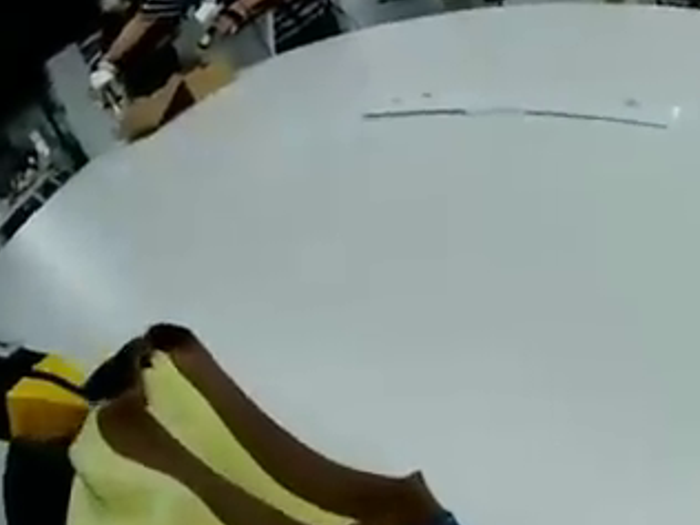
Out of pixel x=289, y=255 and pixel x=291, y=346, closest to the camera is pixel x=291, y=346.
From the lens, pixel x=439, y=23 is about 84 centimeters away.
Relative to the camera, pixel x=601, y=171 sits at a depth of 25 centimeters.
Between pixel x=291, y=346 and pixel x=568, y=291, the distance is 13 centimeters.
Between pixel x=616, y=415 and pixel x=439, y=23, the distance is 89 centimeters.
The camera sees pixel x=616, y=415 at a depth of 13 centimeters.
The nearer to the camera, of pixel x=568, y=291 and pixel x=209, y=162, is pixel x=568, y=291.
